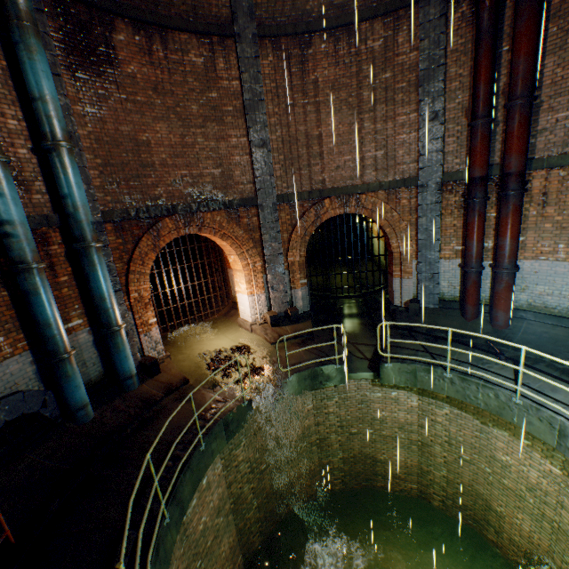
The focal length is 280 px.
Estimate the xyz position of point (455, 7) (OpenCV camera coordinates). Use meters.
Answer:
(4.70, -7.60, 7.80)

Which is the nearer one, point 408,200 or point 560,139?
point 560,139

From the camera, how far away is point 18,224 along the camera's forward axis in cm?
539

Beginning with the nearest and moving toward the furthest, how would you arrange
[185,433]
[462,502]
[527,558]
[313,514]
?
1. [185,433]
2. [527,558]
3. [462,502]
4. [313,514]

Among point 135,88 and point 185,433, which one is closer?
point 185,433

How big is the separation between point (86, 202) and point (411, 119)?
9.53 meters

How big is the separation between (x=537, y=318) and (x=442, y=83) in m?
7.38

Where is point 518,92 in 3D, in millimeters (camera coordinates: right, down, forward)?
(5725, -4682, 6953)

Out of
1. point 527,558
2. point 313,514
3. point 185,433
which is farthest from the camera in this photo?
point 313,514

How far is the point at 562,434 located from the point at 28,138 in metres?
12.3

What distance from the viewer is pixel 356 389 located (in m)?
8.77

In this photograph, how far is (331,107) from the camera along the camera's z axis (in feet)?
31.2

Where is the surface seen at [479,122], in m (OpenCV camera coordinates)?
(5.24, -4.36, 7.64)

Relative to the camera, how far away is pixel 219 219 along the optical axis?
9.49m

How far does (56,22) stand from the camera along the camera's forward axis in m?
6.40

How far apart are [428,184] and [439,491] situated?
374 inches

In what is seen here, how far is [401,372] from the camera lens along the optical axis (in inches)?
311

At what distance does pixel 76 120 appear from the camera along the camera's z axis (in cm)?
681

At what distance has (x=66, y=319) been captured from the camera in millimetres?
6711

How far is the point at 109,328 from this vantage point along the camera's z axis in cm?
710

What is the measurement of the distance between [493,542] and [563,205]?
919cm

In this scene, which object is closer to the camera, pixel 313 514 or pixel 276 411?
pixel 276 411

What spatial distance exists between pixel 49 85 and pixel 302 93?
689 centimetres
